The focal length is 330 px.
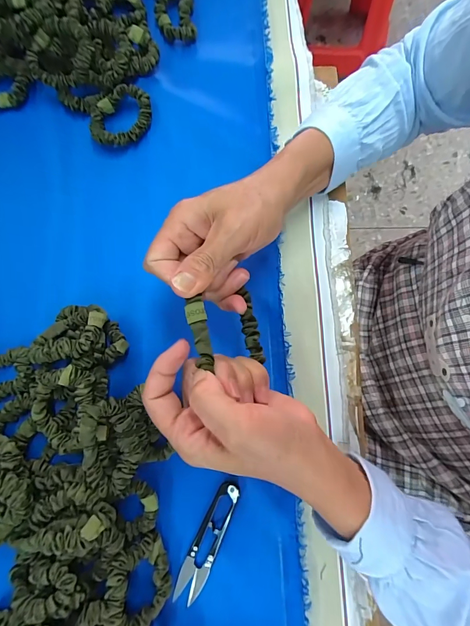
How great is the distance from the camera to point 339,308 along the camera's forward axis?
328 millimetres

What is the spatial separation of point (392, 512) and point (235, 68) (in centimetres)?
45.5

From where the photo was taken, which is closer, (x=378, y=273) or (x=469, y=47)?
(x=469, y=47)

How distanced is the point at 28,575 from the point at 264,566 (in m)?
0.19

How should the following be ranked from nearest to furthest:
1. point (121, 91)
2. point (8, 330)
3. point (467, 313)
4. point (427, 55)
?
point (467, 313)
point (427, 55)
point (121, 91)
point (8, 330)

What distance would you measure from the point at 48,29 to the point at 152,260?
301 mm

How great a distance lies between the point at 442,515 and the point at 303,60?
1.493ft

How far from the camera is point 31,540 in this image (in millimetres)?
249

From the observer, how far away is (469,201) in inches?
9.62

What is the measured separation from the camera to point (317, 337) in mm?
321

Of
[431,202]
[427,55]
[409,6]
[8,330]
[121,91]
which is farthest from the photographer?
[409,6]

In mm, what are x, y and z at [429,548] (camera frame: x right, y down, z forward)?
(119, 145, 214)

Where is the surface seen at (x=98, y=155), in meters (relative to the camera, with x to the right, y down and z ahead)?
(-0.157, -0.182, 0.369)

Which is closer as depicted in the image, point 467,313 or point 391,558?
point 391,558

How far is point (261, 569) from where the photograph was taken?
28.9 cm

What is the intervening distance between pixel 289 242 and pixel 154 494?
0.26 m

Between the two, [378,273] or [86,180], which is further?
[378,273]

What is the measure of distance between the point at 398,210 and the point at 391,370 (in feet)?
3.10

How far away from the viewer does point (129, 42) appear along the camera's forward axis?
34.9cm

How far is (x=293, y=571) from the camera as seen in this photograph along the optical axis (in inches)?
11.31

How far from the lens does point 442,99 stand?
0.29 m

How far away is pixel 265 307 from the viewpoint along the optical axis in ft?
1.09

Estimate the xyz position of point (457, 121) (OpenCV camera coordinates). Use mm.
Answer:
(203, -177, 305)
